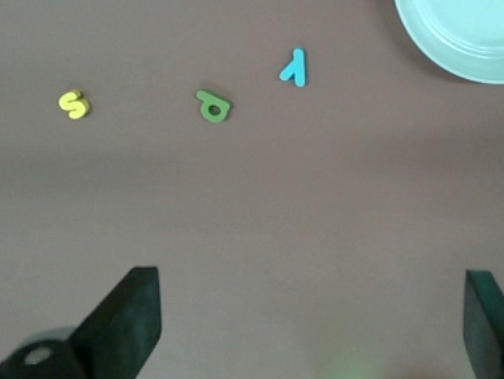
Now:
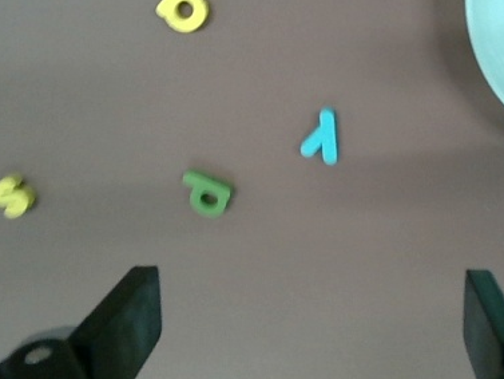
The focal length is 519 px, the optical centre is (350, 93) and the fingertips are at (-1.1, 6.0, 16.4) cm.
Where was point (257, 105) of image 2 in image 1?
[250, 43]
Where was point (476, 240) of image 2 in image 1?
[404, 148]
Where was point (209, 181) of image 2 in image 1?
[214, 97]
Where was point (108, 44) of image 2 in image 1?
out of view
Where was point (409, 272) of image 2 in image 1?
[357, 171]
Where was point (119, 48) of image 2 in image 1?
[156, 0]
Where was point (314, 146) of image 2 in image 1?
[289, 73]
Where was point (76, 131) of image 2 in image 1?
[122, 58]
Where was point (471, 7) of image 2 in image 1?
out of view
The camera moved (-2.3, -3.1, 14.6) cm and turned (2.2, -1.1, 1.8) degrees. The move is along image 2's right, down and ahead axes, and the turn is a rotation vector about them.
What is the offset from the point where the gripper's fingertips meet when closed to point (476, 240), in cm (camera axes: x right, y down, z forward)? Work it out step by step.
In image 1: (404, 148)
Lens distortion: small
Corrected for the turn = (404, 148) rotated by (-2.2, 1.1, -1.8) degrees = (416, 166)
Shift in y = 166 - 240 = -74 px
Pixels from centre = 166 - 93 = 73 px
Depth = (focal length * move down - pixels from centre * move ahead) / shift = (519 * (-3.1) - 73 * 14.6) / (-74) = (-1608.9 - 1065.8) / (-74) = -2674.7 / (-74) = 36.1 cm
Right of the camera = (x - centre x) * depth / focal length = (476 - 350) * 36.1 / 519 = 8.8 cm
Down from the camera = (y - centre y) * depth / focal length = (240 - 93) * 36.1 / 519 = 10.2 cm
Offset = (right, down, depth) - fingertips = (8.8, 10.2, 36.1) - (-1.1, 6.0, 16.4) = (9.9, 4.2, 19.7) cm
Would closing now pinch that exact spot? no
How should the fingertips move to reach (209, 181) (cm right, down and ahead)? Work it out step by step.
In image 1: (214, 97)
Lens distortion: small
Corrected for the turn = (214, 97) rotated by (-2.2, 1.1, -1.8) degrees = (225, 121)
Shift in y = 121 - 181 = -60 px
Pixels from centre = 121 - 93 = 28 px
Depth = (focal length * move down - pixels from centre * move ahead) / shift = (519 * (-3.1) - 28 * 14.6) / (-60) = (-1608.9 - 408.8) / (-60) = -2017.7 / (-60) = 33.6 cm
Right of the camera = (x - centre x) * depth / focal length = (209 - 350) * 33.6 / 519 = -9.1 cm
Down from the camera = (y - centre y) * depth / focal length = (181 - 93) * 33.6 / 519 = 5.7 cm
Offset = (right, down, depth) - fingertips = (-9.1, 5.7, 33.6) - (-1.1, 6.0, 16.4) = (-8.0, -0.3, 17.2) cm
Would closing now pinch that exact spot? no
